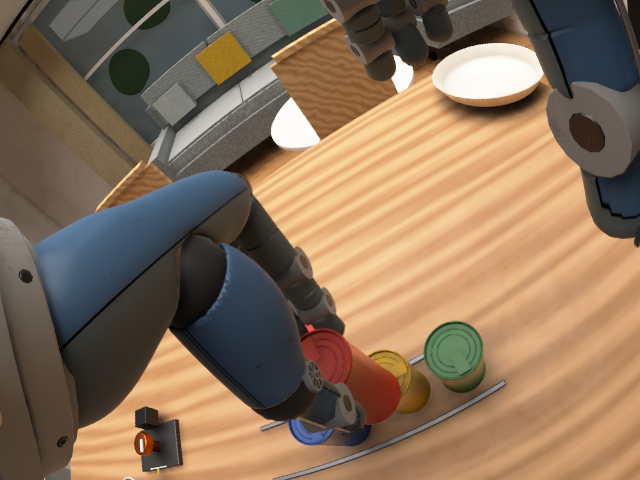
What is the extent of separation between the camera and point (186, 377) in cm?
58.8

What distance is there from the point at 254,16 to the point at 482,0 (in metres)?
1.84

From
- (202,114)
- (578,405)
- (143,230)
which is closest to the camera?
(143,230)

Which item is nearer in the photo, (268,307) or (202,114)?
(268,307)

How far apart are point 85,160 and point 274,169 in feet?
6.90

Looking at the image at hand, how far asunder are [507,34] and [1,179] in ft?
18.79

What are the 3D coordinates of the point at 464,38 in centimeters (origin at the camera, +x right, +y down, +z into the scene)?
(132.0, -184.1, 227.4)

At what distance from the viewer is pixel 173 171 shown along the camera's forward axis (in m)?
2.29

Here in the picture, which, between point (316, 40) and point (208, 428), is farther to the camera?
point (316, 40)

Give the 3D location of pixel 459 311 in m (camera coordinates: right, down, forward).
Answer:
(0.195, 0.100, 0.405)

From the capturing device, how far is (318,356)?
0.23 meters

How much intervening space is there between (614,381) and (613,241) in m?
0.20

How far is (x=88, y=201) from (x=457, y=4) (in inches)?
170.12

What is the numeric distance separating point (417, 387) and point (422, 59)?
1.044ft

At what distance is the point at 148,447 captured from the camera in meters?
0.46

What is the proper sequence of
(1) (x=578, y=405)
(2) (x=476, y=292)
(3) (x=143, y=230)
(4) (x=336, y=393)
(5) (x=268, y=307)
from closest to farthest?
(3) (x=143, y=230) < (5) (x=268, y=307) < (4) (x=336, y=393) < (1) (x=578, y=405) < (2) (x=476, y=292)

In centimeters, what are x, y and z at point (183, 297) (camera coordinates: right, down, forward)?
(-4.8, 2.0, 10.3)

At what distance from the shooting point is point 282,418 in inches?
5.38

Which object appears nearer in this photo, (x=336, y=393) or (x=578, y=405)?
(x=336, y=393)

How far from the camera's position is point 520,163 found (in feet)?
1.57

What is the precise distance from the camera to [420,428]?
336mm

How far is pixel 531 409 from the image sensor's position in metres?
0.28

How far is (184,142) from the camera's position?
2322mm
